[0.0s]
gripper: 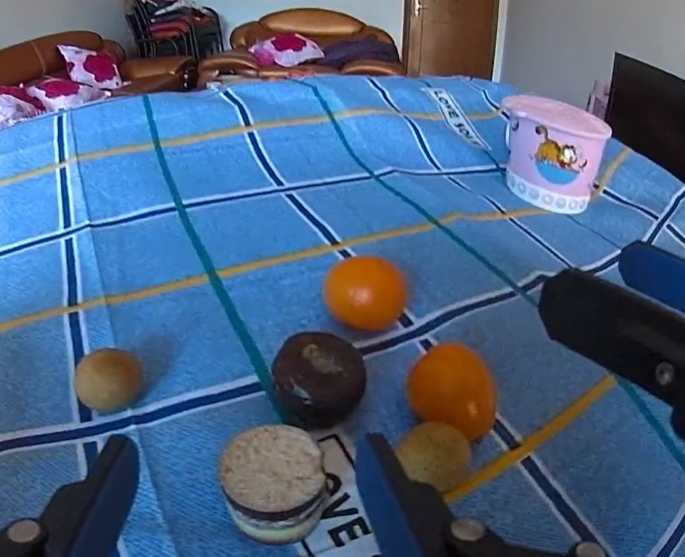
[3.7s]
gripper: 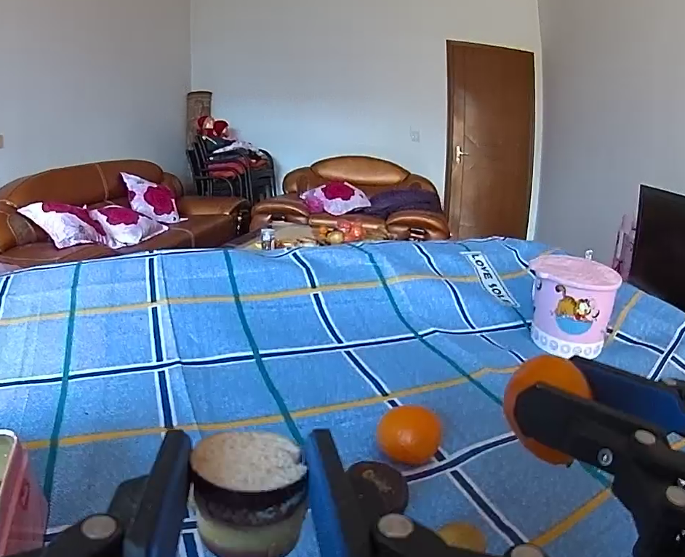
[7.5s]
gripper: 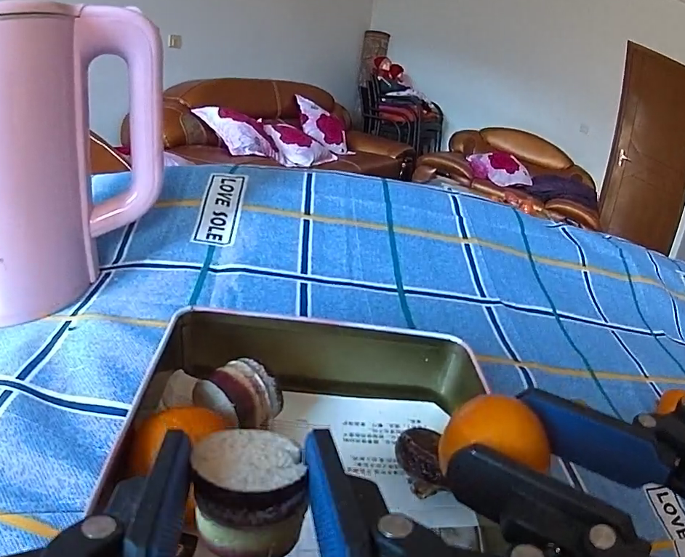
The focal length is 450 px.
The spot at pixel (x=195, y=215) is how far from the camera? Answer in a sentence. The distance from the camera to the spot at pixel (x=195, y=215) is 0.37 m.
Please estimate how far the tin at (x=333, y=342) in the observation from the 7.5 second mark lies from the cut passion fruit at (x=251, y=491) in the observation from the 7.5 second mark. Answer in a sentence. distance from the tin at (x=333, y=342) in the observation from the 7.5 second mark to the cut passion fruit at (x=251, y=491) in the observation from the 7.5 second mark is roughly 0.13 m
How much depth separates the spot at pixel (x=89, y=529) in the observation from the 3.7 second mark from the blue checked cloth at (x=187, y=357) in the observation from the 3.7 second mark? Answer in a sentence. Subtracting the depth of the spot at pixel (x=89, y=529) in the observation from the 3.7 second mark from that of the blue checked cloth at (x=187, y=357) in the observation from the 3.7 second mark gives 0.27 m.
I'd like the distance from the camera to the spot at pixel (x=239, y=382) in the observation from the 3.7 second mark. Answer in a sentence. The camera is separated from the spot at pixel (x=239, y=382) in the observation from the 3.7 second mark by 0.32 m.
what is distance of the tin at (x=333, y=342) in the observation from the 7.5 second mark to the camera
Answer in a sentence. From the lens, the tin at (x=333, y=342) in the observation from the 7.5 second mark is about 0.22 m away.
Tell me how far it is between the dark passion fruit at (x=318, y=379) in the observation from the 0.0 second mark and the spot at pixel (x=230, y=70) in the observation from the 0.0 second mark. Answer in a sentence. The segment joining the dark passion fruit at (x=318, y=379) in the observation from the 0.0 second mark and the spot at pixel (x=230, y=70) in the observation from the 0.0 second mark has a length of 3.30 m.
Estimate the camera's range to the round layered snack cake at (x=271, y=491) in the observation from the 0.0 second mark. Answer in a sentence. The z-distance from the camera to the round layered snack cake at (x=271, y=491) in the observation from the 0.0 second mark is 0.11 m.
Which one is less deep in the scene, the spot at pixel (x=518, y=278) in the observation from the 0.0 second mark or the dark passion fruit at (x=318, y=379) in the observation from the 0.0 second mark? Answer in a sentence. Out of the spot at pixel (x=518, y=278) in the observation from the 0.0 second mark and the dark passion fruit at (x=318, y=379) in the observation from the 0.0 second mark, closest to the camera is the dark passion fruit at (x=318, y=379) in the observation from the 0.0 second mark.
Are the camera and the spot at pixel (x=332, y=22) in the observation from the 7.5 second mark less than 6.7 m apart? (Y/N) Y
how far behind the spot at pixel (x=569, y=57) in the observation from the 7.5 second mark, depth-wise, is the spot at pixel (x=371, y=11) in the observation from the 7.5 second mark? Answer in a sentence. Along the depth axis, the spot at pixel (x=371, y=11) in the observation from the 7.5 second mark lies beyond the spot at pixel (x=569, y=57) in the observation from the 7.5 second mark by 0.70 m.
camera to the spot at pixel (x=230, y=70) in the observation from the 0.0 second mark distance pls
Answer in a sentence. Seen from the camera, the spot at pixel (x=230, y=70) in the observation from the 0.0 second mark lies at a depth of 2.96 m.
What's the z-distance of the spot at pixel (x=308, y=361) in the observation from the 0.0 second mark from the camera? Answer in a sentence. From where the picture was taken, the spot at pixel (x=308, y=361) in the observation from the 0.0 second mark is about 0.16 m away.
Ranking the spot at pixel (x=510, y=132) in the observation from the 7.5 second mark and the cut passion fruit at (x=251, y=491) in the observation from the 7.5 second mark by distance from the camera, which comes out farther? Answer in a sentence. Looking at the spot at pixel (x=510, y=132) in the observation from the 7.5 second mark and the cut passion fruit at (x=251, y=491) in the observation from the 7.5 second mark, the one further back is the spot at pixel (x=510, y=132) in the observation from the 7.5 second mark.
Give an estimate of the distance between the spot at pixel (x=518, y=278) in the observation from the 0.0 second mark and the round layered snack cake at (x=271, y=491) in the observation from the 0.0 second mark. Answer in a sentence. The Euclidean distance from the spot at pixel (x=518, y=278) in the observation from the 0.0 second mark to the round layered snack cake at (x=271, y=491) in the observation from the 0.0 second mark measures 0.20 m.
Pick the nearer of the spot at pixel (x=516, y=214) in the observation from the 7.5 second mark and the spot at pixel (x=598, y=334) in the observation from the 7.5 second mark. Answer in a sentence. Measured from the camera, the closer of the spot at pixel (x=516, y=214) in the observation from the 7.5 second mark and the spot at pixel (x=598, y=334) in the observation from the 7.5 second mark is the spot at pixel (x=598, y=334) in the observation from the 7.5 second mark.
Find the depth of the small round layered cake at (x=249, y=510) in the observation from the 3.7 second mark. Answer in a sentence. The scene depth at the small round layered cake at (x=249, y=510) in the observation from the 3.7 second mark is 0.10 m.
